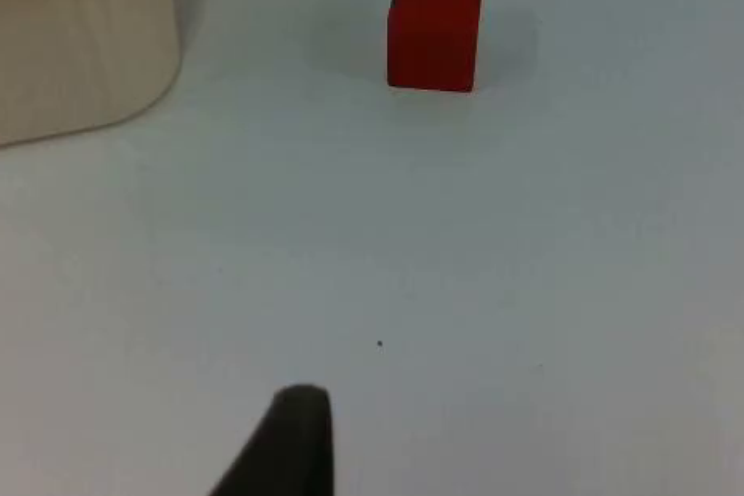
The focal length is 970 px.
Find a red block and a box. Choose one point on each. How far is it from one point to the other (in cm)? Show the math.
Red block: pixel (436, 28), depth: about 51.2 cm
Box: pixel (16, 50), depth: about 47.0 cm
Gap across the image: about 20.4 cm
Depth gap = 51.2 - 47.0 = 4.2 cm
Total distance = sqrt(gap across the image^2 + depth gap^2) = sqrt(20.4^2 + 4.2^2) = 20.8 cm
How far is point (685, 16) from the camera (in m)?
0.586
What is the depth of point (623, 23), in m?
0.584
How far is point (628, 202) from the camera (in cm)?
49.3
